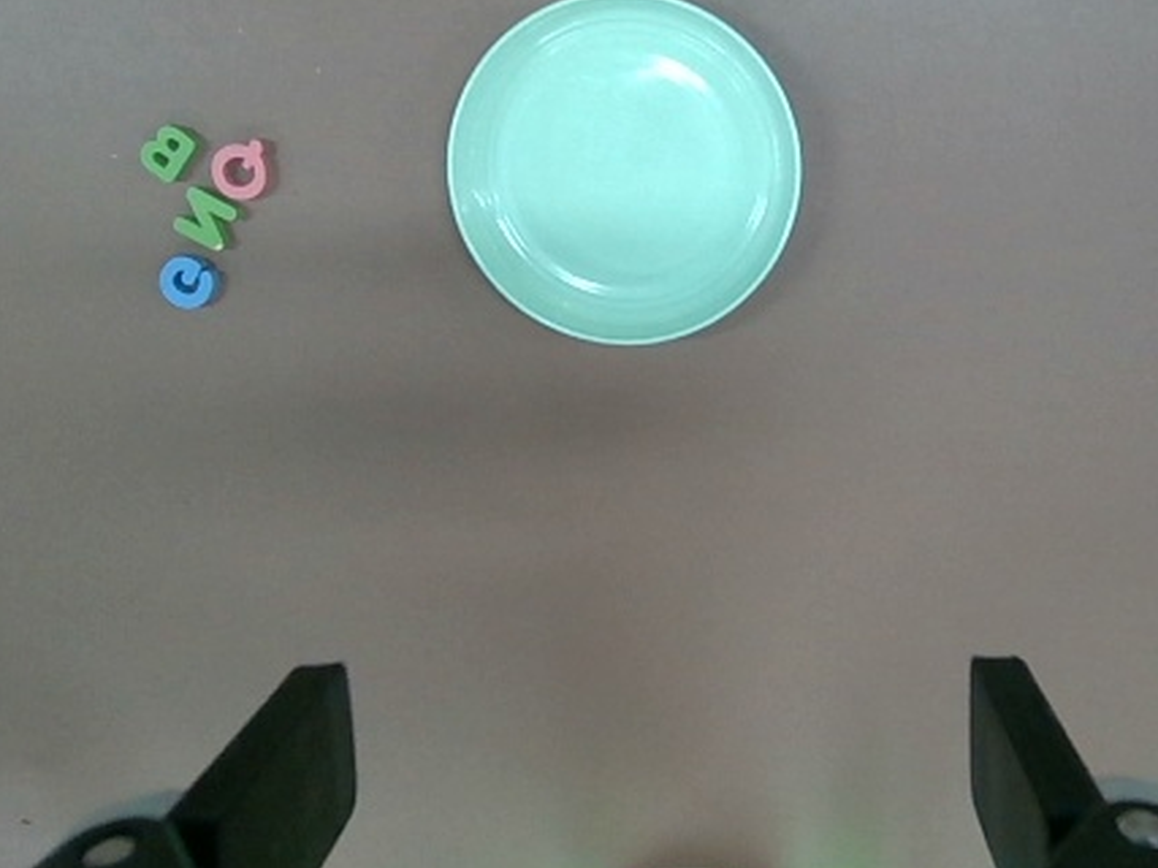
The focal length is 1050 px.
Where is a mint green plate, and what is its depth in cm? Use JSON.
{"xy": [625, 155], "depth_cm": 60.9}
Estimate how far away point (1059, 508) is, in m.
0.652
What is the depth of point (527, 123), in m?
0.605
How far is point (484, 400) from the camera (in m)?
0.645
